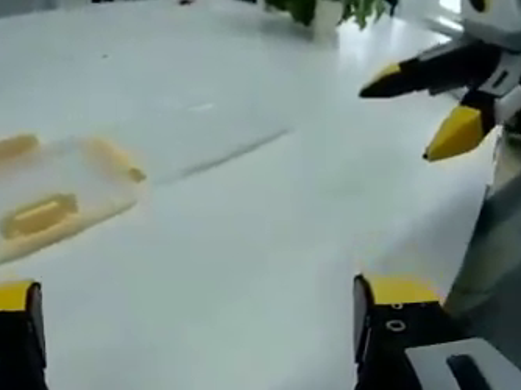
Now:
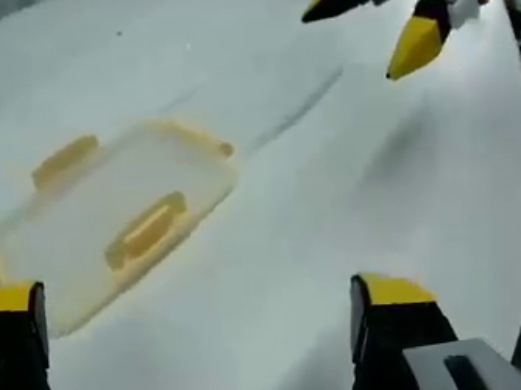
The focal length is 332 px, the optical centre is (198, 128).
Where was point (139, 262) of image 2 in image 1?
[29, 240]
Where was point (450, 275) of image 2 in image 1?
[302, 342]
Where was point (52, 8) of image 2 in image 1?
[63, 17]
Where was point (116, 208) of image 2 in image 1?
[33, 197]
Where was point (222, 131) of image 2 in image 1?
[140, 160]
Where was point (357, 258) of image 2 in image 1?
[210, 296]
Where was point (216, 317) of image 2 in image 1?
[67, 301]
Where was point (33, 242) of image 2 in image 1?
out of view
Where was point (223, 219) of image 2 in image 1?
[109, 229]
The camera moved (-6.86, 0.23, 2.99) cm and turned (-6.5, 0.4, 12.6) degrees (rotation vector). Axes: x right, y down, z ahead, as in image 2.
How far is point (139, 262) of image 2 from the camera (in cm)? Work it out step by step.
In image 1: (29, 240)
Lens distortion: too large to triangulate
Estimated depth ≈ 17.5 cm
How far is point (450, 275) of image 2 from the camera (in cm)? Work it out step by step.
In image 1: (302, 342)
Lens distortion: too large to triangulate
Estimated depth ≈ 14.4 cm
